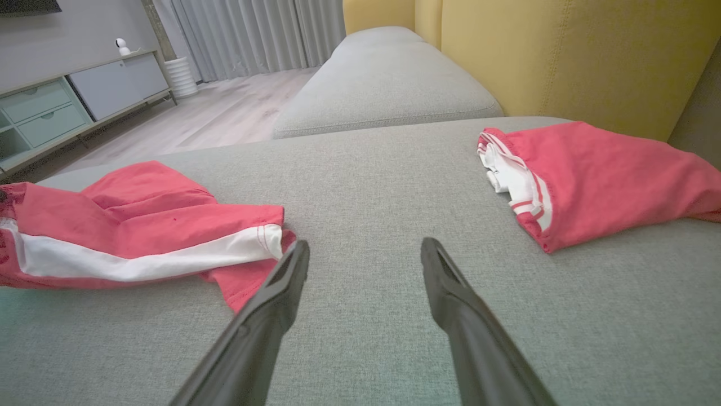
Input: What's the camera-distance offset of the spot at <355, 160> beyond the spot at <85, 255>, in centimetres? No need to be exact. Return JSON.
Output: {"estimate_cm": 13}
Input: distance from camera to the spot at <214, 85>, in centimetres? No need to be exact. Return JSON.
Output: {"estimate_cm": 325}
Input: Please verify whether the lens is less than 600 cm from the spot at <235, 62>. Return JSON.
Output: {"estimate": true}
